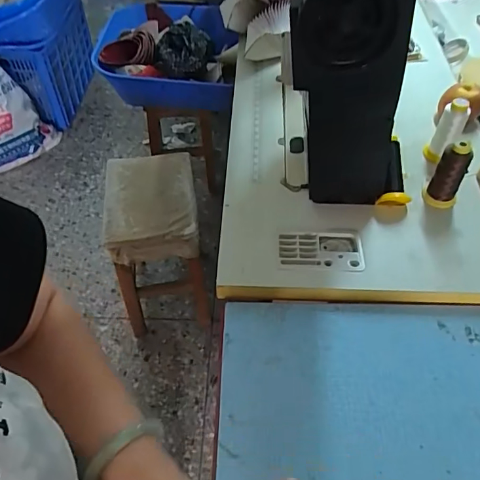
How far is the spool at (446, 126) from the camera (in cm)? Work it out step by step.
Endpoints: (465, 99), (431, 162)
Physical size ≈ 14.1 cm
Apparent size = √((465 - 431)² + (162 - 99)²) = 72 px
Focal length ≈ 440 px
Distance from the camera = focal length · physical size / apparent size = 440 · 14.1 / 72 = 86.2 cm
